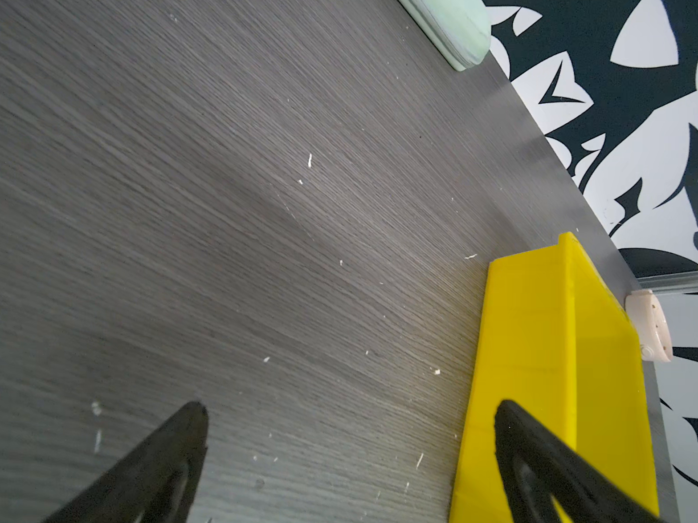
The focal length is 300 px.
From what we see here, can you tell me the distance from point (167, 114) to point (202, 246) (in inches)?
2.63

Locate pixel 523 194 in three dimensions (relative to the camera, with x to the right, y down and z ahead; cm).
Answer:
(23.6, -8.5, 41.4)

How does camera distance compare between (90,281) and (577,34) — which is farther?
(577,34)

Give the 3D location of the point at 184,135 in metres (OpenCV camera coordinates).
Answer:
(-0.087, -0.062, 0.152)

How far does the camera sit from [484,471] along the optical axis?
0.215 metres

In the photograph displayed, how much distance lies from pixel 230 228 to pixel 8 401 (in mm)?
101

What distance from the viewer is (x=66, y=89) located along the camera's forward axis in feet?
0.410

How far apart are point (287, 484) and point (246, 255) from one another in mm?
113

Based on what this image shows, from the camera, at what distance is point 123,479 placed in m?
0.062

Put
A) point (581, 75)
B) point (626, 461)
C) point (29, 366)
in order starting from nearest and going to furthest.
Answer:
point (29, 366) < point (626, 461) < point (581, 75)

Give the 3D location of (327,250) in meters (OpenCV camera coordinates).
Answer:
(-0.014, -0.007, 0.195)

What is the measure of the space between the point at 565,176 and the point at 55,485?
699mm

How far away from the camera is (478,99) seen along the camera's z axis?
38.8 centimetres

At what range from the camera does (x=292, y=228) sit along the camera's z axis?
0.182 meters

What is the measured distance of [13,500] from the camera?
0.097 meters

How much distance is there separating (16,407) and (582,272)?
371 mm

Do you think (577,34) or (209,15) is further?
(577,34)

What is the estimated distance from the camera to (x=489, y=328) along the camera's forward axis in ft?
0.900

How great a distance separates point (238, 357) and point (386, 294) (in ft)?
0.366

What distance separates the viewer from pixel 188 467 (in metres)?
0.085

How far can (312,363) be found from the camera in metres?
0.173

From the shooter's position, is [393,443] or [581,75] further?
[581,75]

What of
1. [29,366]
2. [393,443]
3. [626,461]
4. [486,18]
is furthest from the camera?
[486,18]
